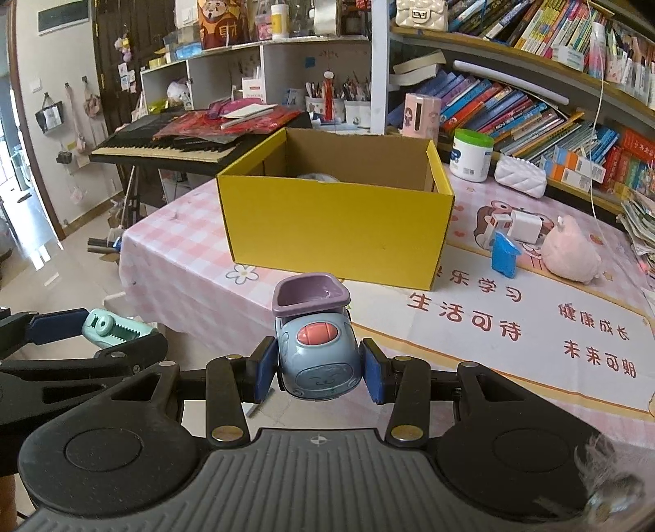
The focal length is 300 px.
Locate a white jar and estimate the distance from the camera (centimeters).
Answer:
(471, 156), 55.4 centimeters

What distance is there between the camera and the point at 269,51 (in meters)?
0.81

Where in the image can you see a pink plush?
(573, 254)

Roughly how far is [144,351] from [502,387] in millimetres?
161

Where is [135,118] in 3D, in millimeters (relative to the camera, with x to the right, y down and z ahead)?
(-1205, -1025, 1587)

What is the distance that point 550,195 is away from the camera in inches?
22.84

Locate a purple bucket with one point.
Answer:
(311,296)

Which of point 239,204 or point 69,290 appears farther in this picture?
point 69,290

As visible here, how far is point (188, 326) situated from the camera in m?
0.48

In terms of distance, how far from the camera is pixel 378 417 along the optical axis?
1.047ft

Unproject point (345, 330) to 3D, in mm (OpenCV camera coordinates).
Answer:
(12, 24, 126)

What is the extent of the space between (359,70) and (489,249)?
844 mm

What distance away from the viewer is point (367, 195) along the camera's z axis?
10.89 inches

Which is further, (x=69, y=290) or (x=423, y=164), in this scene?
(x=69, y=290)

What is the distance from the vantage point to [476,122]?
0.65 metres

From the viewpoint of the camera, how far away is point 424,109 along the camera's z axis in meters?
0.56

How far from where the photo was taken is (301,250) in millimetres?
339

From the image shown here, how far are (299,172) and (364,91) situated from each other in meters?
0.59

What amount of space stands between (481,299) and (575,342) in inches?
5.48

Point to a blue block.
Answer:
(506,254)

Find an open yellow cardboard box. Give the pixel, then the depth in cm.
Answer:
(336, 229), 31.0 cm

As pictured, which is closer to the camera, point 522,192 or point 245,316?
point 245,316

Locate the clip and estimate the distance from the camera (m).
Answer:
(113, 327), 0.160 m
